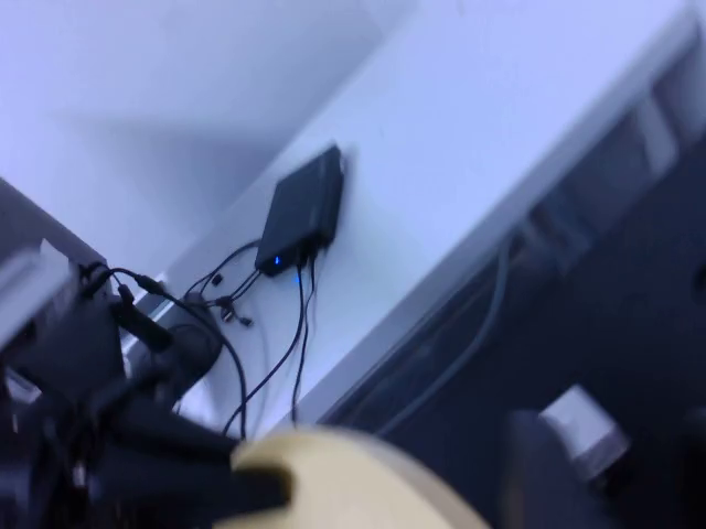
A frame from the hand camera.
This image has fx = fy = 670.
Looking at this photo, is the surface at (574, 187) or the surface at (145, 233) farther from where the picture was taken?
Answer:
the surface at (145, 233)
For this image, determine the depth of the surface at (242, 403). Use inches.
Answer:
29.2 inches
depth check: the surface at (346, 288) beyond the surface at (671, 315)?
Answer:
yes
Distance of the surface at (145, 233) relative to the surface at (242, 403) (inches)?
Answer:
19.1 inches
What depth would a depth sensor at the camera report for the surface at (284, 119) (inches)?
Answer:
44.5 inches
